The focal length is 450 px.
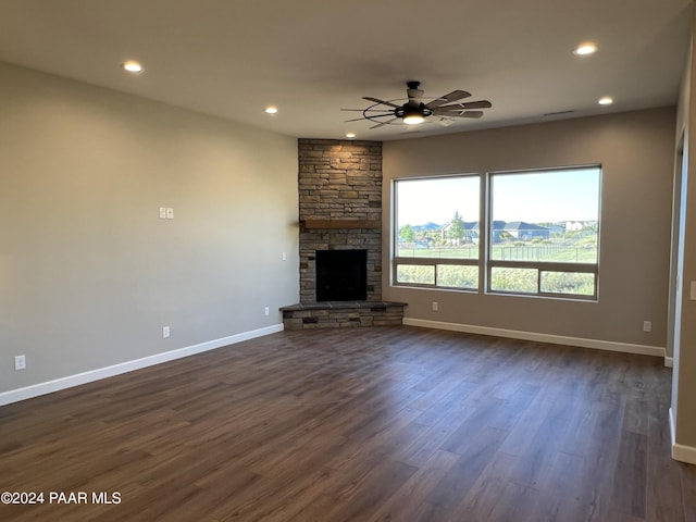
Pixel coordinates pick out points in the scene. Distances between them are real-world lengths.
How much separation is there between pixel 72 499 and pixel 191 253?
3206mm

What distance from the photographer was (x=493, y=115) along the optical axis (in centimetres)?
540

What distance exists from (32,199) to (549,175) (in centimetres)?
578

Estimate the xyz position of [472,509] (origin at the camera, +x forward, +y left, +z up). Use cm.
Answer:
(229, -64, -128)

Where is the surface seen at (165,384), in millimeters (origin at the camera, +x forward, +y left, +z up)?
(4238, 1733, -1174)

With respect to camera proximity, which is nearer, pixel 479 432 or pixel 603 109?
pixel 479 432

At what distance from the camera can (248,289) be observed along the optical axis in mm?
6051

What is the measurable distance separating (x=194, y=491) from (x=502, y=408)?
94.8 inches

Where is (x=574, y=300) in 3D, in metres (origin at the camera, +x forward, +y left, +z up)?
(5.64, -2.87, -0.50)

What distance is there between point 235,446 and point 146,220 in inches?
111

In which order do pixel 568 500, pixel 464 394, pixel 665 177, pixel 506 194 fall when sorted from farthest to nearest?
pixel 506 194
pixel 665 177
pixel 464 394
pixel 568 500

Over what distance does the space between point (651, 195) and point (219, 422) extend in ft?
16.9

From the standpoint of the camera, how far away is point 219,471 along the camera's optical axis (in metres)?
2.67

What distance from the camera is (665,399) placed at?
3.80 meters

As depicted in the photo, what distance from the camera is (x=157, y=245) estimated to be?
4887 mm

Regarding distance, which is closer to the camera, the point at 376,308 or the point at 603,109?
the point at 603,109

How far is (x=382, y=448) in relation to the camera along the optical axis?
2.94m

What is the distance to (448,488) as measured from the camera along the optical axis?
97.5 inches

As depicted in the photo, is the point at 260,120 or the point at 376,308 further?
the point at 376,308

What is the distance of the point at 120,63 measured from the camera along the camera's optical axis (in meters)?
3.71

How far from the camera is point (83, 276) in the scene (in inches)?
167

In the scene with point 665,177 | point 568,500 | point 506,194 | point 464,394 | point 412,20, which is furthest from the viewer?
point 506,194

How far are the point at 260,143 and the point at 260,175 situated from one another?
442mm
